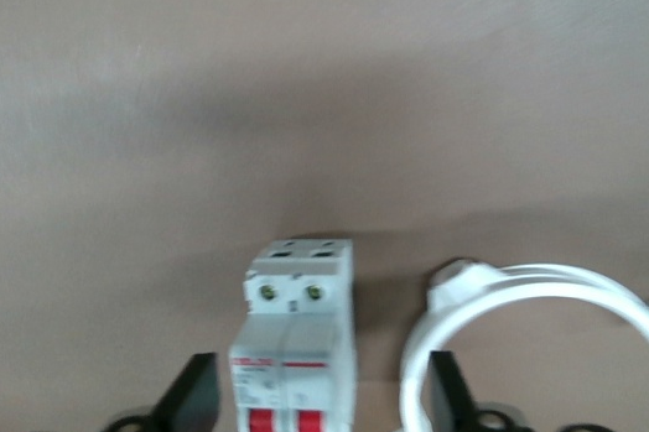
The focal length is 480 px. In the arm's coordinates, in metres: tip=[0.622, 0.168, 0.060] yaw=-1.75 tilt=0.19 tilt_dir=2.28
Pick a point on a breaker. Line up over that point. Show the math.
Breaker: at (292, 371)
Where the gripper would land: (323, 369)
Gap right in the picture ≈ -0.010 m
Gap up in the picture ≈ 0.000 m
Picture right, in the arm's axes = (cos(yaw), sin(yaw)) = (cos(-1.75), sin(-1.75)) = (-0.178, -0.984)
Picture up, in the arm's axes = (-sin(yaw), cos(yaw)) = (0.984, -0.178)
Move = gap right * picture right + gap up * picture up = -0.010 * (-0.178, -0.984) + 0.000 * (0.984, -0.178) = (0.002, 0.010) m
Target = tip + move = (0.622, 0.168) + (0.002, 0.010) = (0.624, 0.178) m
Distance to move = sqrt(0.002^2 + 0.010^2) = 0.010 m
Lined up already (within 0.02 m)? 0.010 < 0.02, so yes
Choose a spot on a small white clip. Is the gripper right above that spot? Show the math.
Small white clip: at (461, 291)
Where the gripper would land: (323, 369)
Gap right in the picture ≈ 0.051 m
Gap up in the picture ≈ 0.008 m
Picture right, in the arm's axes = (cos(yaw), sin(yaw)) = (cos(-1.75), sin(-1.75)) = (-0.178, -0.984)
Picture up, in the arm's axes = (-sin(yaw), cos(yaw)) = (0.984, -0.178)
Move = gap right * picture right + gap up * picture up = 0.051 * (-0.178, -0.984) + 0.008 * (0.984, -0.178) = (-0.001, -0.052) m
Target = tip + move = (0.622, 0.168) + (-0.001, -0.052) = (0.621, 0.116) m
Distance to move = sqrt((-0.001)^2 + (-0.052)^2) = 0.052 m
Lined up (within 0.02 m)? 0.052 >= 0.02, so no
